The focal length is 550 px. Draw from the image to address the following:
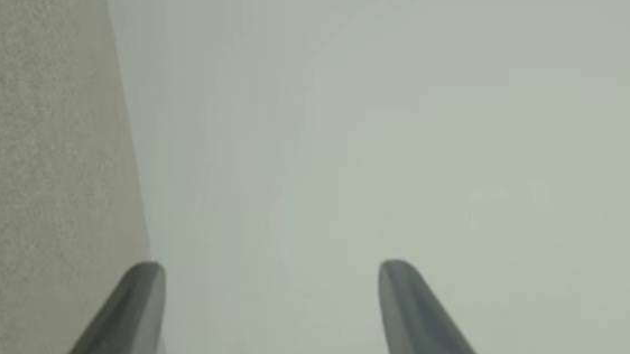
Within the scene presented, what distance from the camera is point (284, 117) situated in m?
0.616

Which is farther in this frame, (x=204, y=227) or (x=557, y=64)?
(x=204, y=227)

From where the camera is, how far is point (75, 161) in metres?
0.291

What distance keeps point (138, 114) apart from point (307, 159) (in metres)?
0.196

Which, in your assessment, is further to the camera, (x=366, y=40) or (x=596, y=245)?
(x=596, y=245)

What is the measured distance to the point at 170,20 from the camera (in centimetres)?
56.5

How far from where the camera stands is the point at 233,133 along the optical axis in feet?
2.046

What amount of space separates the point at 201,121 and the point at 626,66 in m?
0.458

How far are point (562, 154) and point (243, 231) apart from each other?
1.273 feet

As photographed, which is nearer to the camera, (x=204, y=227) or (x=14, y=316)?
(x=14, y=316)

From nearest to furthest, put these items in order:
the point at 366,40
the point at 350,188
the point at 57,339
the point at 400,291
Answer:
the point at 400,291, the point at 57,339, the point at 366,40, the point at 350,188

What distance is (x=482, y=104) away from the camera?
2.028 feet

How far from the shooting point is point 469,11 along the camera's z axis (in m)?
0.571

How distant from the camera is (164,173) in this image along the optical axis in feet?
2.116

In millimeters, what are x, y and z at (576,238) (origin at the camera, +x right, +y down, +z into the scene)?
(331, 78, 704)

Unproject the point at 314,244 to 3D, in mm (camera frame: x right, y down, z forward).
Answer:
(-2, 87, 700)

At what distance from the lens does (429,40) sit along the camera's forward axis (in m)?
0.583

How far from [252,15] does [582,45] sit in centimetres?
33.9

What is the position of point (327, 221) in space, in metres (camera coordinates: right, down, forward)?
(0.015, 0.055, 0.683)

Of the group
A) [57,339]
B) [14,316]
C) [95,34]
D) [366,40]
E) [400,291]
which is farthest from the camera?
[366,40]

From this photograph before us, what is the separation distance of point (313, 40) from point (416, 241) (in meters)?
0.285

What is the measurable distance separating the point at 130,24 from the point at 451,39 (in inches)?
12.82

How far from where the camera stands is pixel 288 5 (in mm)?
562
